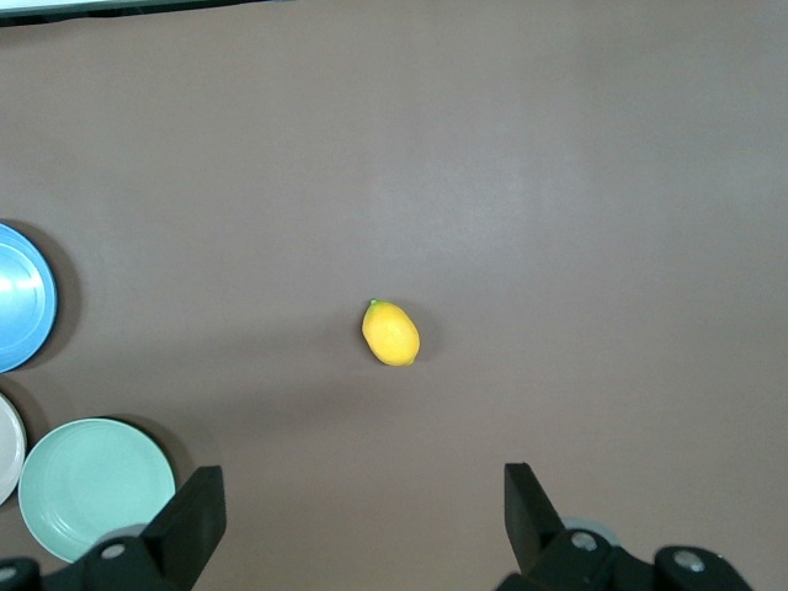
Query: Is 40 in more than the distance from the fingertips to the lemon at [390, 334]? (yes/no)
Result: yes
